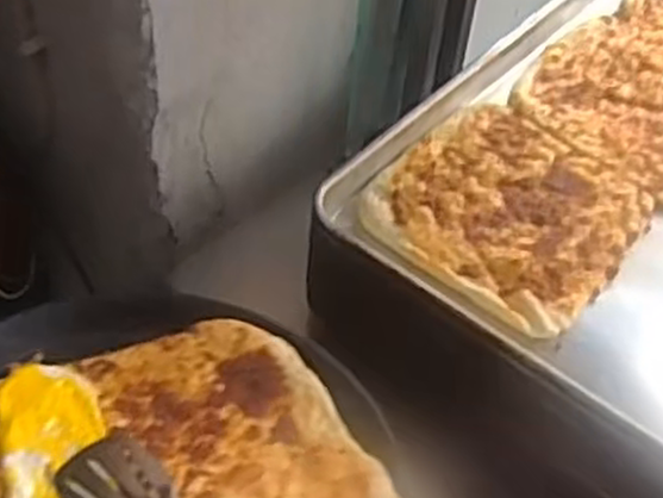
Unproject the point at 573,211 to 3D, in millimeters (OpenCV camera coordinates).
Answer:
(178, -26, 702)

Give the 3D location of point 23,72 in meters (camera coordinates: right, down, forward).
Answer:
(-0.266, -0.152, 0.778)

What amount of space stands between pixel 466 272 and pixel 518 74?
23.2cm

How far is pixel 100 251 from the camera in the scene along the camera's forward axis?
866mm

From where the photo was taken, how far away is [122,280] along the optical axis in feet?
2.845

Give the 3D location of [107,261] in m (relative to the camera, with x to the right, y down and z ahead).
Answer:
(-0.216, 0.012, 0.866)

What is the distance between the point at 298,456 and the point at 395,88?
1.613ft

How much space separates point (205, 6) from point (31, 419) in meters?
0.358

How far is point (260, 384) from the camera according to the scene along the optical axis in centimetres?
47.6

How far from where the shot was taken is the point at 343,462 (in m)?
0.434

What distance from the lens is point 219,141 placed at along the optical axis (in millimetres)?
779

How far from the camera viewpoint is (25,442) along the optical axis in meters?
0.425

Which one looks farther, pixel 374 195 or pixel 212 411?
pixel 374 195

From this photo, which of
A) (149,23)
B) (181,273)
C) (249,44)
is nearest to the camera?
(149,23)

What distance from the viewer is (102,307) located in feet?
1.992

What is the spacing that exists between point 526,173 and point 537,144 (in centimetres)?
3.6

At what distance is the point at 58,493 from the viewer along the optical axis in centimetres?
40.7

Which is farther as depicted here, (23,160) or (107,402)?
(23,160)

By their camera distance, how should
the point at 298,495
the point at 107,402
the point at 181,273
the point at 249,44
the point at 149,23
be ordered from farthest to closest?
the point at 181,273, the point at 249,44, the point at 149,23, the point at 107,402, the point at 298,495

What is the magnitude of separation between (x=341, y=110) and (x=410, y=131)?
0.129 meters

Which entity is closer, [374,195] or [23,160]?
[374,195]

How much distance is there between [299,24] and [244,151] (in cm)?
11.9

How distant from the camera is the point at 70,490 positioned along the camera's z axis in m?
0.408
